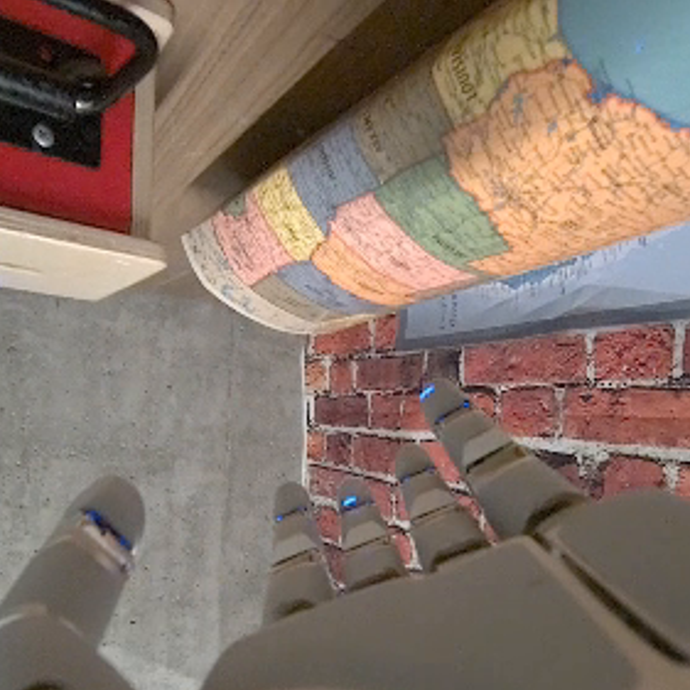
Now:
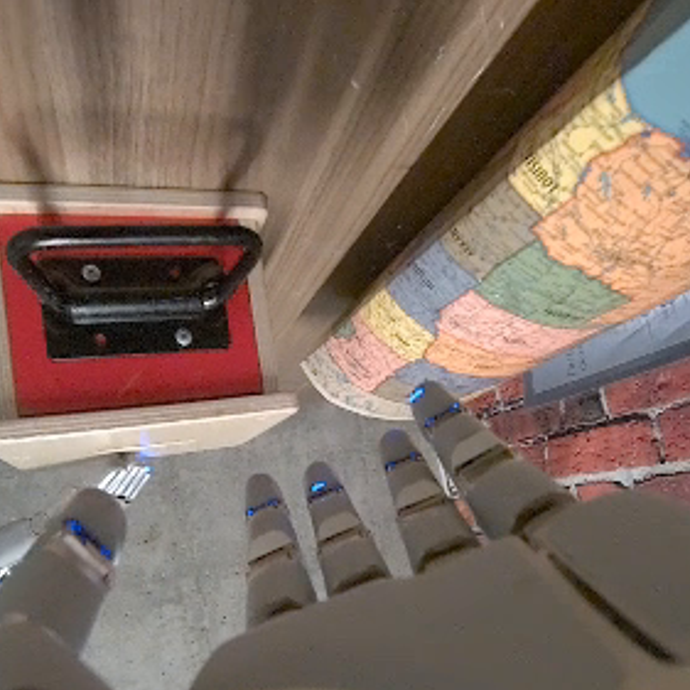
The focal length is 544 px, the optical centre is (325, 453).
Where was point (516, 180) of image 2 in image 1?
[439, 76]
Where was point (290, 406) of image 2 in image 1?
[159, 259]
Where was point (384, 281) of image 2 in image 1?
[286, 161]
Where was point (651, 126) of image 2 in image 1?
[572, 55]
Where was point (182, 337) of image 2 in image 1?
[41, 136]
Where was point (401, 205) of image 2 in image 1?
[320, 85]
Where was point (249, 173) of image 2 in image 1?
out of view
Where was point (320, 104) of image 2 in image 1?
out of view
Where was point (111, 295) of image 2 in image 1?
out of view
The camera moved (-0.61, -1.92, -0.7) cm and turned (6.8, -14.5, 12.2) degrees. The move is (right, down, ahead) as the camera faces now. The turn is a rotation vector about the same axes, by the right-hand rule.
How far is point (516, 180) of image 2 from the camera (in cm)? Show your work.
Match in image 1: (439, 76)
Lens distortion: small, but non-square pixels can throw off triangulation
Depth: about 20.6 cm
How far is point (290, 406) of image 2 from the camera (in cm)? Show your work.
Match in image 1: (159, 259)
Lens distortion: small, but non-square pixels can throw off triangulation
Depth: about 29.3 cm
